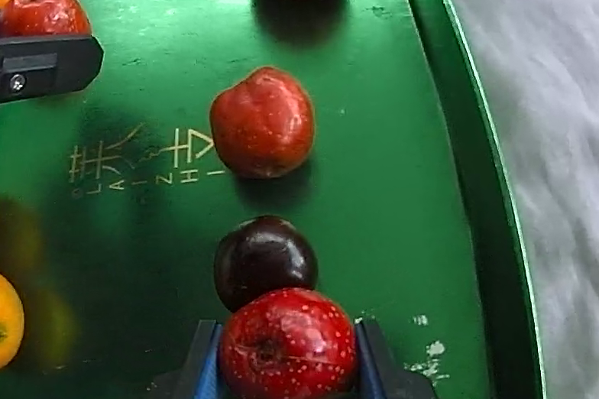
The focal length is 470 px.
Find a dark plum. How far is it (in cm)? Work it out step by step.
Position in the image: (265, 261)
Opposite edges: (213, 274), (310, 245)
Apparent size = √((310 - 213)² + (274 - 245)²) = 101 px
Physical size ≈ 2.8 cm
Distance from the camera = focal length · physical size / apparent size = 470 · 2.8 / 101 = 13.0 cm
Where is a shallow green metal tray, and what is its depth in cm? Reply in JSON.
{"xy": [462, 97], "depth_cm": 13.4}
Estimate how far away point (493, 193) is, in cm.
12.0
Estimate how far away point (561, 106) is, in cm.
14.5
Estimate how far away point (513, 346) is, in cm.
11.0
